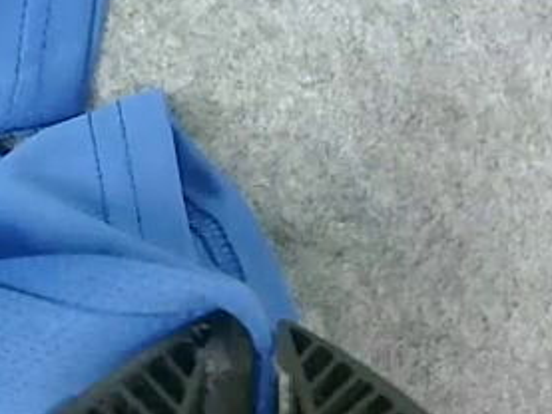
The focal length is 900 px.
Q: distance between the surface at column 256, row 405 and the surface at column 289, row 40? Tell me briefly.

Looks like 14.9 cm.

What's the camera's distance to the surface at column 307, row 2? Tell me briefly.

26.1 cm from the camera.

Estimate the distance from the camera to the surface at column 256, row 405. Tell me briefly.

The surface at column 256, row 405 sits about 13.2 cm away.

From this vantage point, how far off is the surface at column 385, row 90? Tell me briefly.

Around 27.1 cm.

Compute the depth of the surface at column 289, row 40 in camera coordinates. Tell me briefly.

25.9 cm or so.

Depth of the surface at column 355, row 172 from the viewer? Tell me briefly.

Looks like 26.8 cm.

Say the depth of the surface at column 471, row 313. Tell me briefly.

The surface at column 471, row 313 sits about 28.6 cm away.

